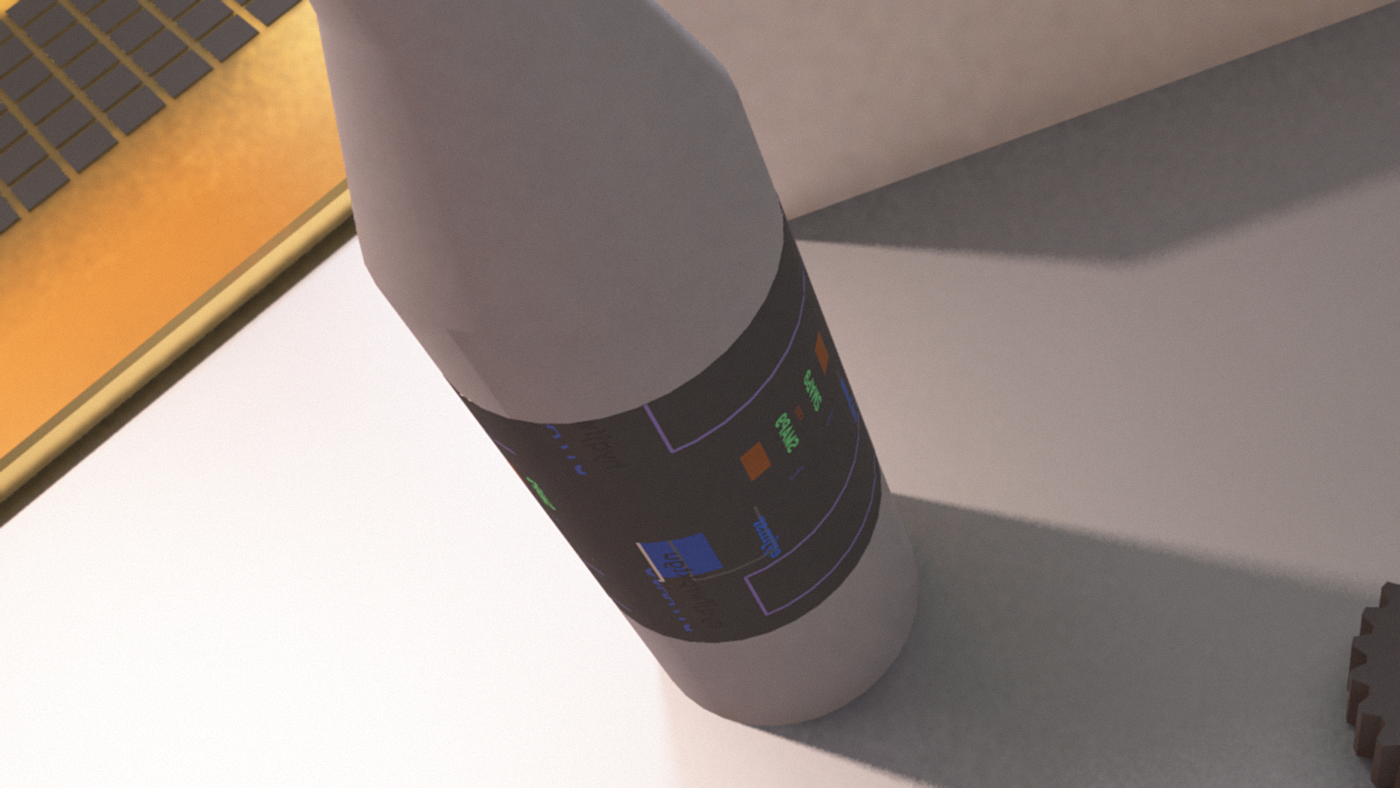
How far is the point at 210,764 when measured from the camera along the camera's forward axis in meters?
0.345

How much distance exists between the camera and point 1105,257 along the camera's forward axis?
35.1 centimetres

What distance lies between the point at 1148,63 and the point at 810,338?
0.175 meters

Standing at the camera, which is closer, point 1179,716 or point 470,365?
point 470,365

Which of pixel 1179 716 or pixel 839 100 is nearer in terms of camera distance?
pixel 1179 716

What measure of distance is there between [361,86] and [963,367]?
7.57 inches

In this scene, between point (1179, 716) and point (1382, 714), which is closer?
point (1382, 714)

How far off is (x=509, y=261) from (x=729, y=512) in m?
0.068

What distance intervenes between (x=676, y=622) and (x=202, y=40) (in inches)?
12.35

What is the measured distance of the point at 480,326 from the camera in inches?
8.00

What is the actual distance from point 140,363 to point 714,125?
0.876 ft

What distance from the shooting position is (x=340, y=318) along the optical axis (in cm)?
41.7

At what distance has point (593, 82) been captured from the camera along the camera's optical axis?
0.189 meters

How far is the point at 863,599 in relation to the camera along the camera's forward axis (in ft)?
0.941

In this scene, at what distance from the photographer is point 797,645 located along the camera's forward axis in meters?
0.283

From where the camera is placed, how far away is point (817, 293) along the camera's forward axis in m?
0.371

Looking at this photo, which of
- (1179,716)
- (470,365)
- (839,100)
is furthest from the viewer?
(839,100)

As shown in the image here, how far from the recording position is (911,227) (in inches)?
14.73

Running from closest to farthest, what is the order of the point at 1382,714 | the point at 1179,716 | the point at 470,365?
the point at 470,365
the point at 1382,714
the point at 1179,716

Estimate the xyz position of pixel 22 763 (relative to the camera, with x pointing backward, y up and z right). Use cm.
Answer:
(-36.2, -8.9, -16.4)

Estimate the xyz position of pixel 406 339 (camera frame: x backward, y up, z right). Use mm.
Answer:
(-405, 15, -79)

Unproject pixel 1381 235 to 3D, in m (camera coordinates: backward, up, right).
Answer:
(-0.332, 0.035, 0.151)

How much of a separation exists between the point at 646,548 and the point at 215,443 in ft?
0.644
